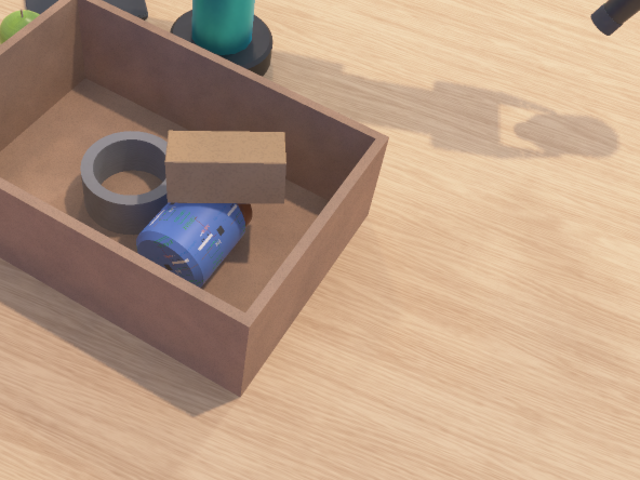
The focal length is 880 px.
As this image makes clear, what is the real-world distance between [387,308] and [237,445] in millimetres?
210

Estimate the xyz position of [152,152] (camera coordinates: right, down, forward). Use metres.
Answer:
(-0.175, -0.091, 0.919)

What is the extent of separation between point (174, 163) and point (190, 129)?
0.677 feet

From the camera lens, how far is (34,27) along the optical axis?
2.927 feet

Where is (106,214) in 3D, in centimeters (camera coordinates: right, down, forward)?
(-21.3, -2.5, 87.4)

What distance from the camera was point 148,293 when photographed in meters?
0.76

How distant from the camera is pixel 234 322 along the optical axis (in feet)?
2.35

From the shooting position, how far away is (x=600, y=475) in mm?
804

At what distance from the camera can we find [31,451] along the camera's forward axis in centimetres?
74.6

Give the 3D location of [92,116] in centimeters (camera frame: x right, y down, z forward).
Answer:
(-25.6, -14.0, 98.7)

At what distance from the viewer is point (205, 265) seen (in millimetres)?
819

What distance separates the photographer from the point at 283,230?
0.92 metres

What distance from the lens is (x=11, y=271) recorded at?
0.85 metres

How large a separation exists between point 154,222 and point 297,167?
18.8 centimetres

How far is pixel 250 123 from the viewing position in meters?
0.93
